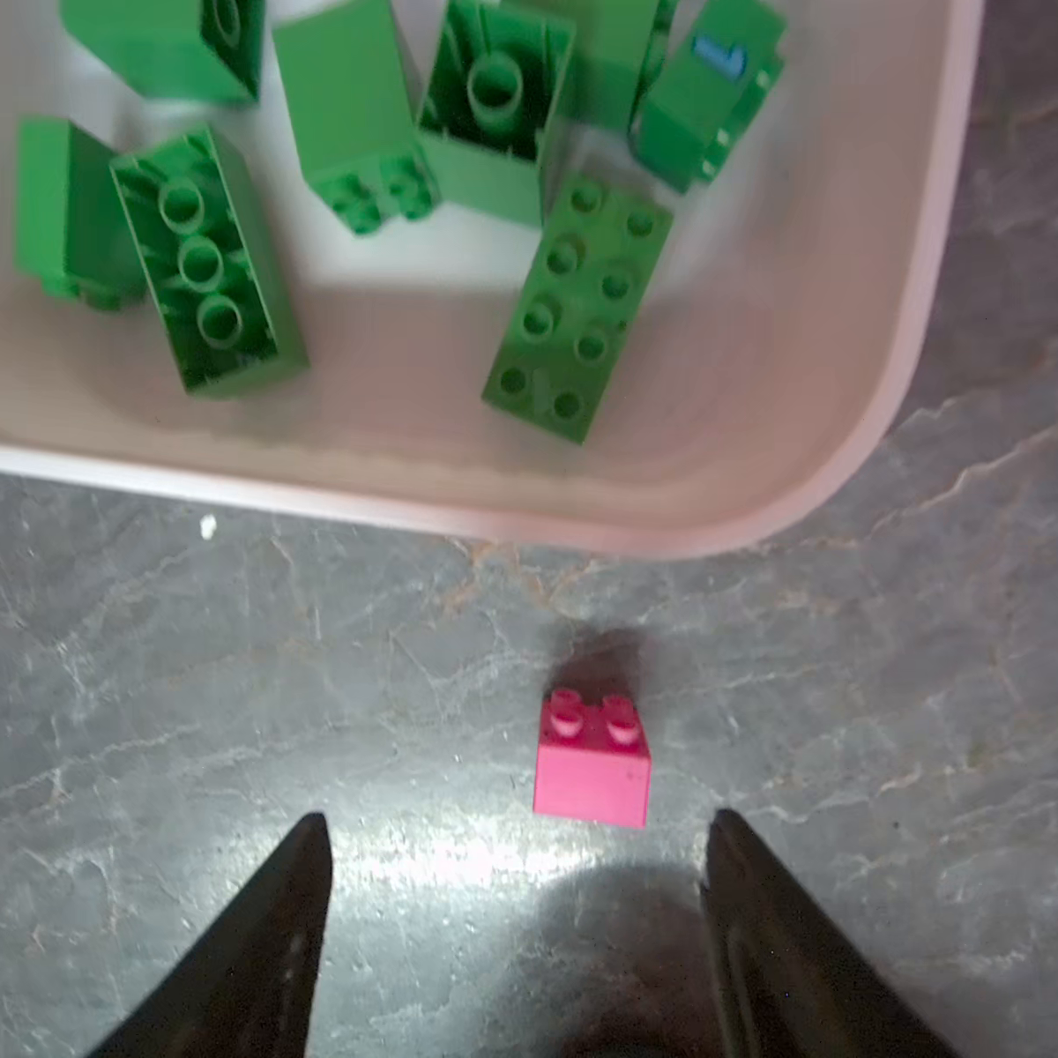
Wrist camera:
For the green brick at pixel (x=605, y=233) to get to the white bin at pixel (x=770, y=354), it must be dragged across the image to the right.
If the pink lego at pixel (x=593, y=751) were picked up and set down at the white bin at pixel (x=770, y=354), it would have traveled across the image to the right.
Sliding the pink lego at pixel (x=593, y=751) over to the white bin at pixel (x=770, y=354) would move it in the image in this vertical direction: up.
